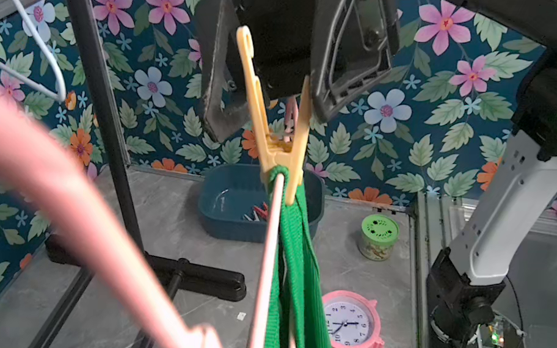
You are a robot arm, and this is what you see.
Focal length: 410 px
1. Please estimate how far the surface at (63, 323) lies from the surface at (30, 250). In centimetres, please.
20.7 cm
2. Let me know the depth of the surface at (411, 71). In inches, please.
31.7 in
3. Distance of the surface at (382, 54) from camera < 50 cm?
Yes
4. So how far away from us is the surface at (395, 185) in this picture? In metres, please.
0.952 m
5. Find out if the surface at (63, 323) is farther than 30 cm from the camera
Yes
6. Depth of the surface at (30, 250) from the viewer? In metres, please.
0.787 m
